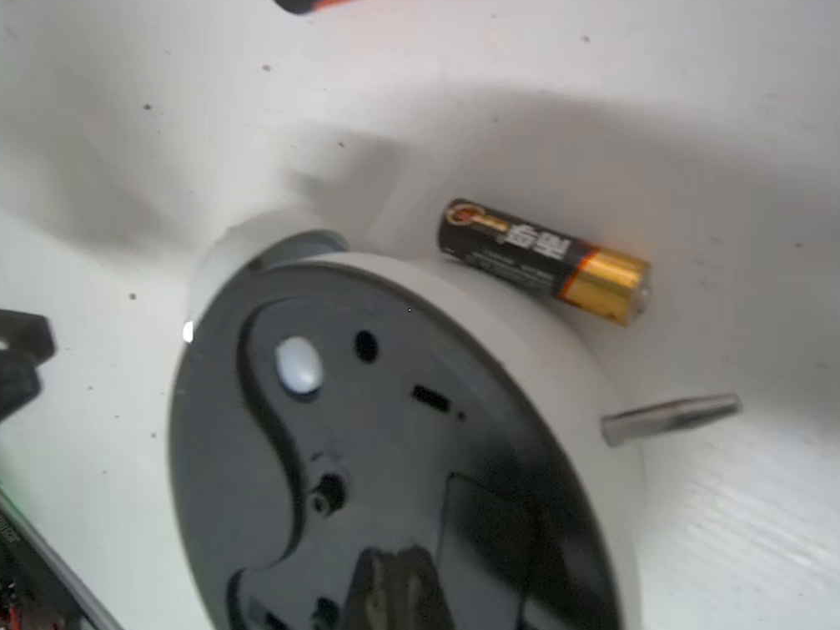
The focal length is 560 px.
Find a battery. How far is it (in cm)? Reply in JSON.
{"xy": [552, 264], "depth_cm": 12.9}
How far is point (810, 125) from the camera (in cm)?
10.7
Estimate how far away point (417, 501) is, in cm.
10.9
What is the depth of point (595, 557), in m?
0.09
